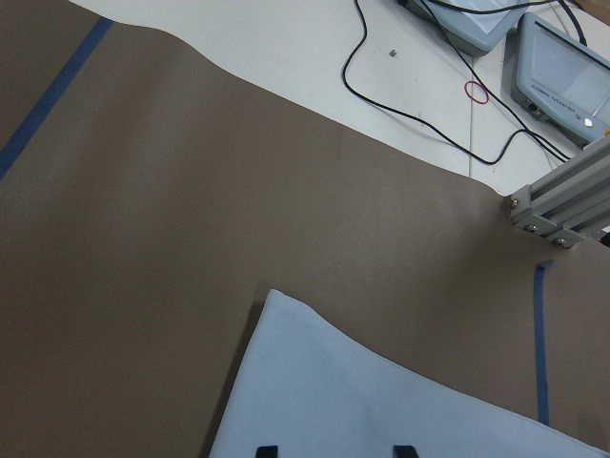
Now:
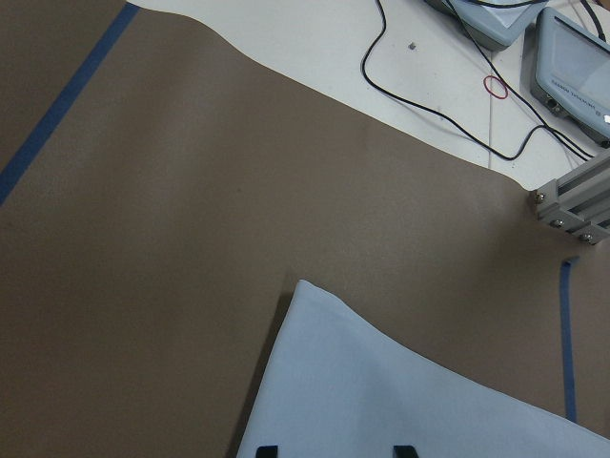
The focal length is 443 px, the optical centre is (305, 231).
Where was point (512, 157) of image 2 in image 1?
[493, 162]
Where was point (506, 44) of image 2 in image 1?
[487, 49]
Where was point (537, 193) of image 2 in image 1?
[511, 198]
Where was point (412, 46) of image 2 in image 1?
[392, 53]
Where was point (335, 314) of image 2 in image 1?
[306, 322]
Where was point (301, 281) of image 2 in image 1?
[272, 291]
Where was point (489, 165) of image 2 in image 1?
[469, 170]
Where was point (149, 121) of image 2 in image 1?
[121, 134]
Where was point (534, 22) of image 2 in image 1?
[515, 27]
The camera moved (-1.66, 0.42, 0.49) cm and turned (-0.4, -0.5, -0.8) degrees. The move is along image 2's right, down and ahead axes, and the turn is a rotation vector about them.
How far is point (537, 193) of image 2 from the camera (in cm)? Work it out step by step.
Match in image 1: (511, 198)
Lens distortion: small
Without the rotation = (511, 198) rotated by (0.4, 0.5, 0.8) degrees = (516, 198)
Shift in x = 516 - 537 = -21 px
Pixels from centre = 516 - 305 = 211 px
Depth = (focal length * move right - pixels from centre * move ahead) / shift = (443 * (-1.66) - 211 * 0.49) / (-21) = (-735.38 - 103.39) / (-21) = -838.77 / (-21) = 39.9 cm
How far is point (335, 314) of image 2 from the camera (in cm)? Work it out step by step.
Match in image 1: (306, 322)
Lens distortion: small
Without the rotation = (306, 322) rotated by (0.4, 0.5, 0.8) degrees = (309, 319)
Shift in x = 309 - 335 = -26 px
Pixels from centre = 309 - 305 = 4 px
Depth = (focal length * move right - pixels from centre * move ahead) / shift = (443 * (-1.66) - 4 * 0.49) / (-26) = (-735.38 - 1.96) / (-26) = -737.34 / (-26) = 28.4 cm
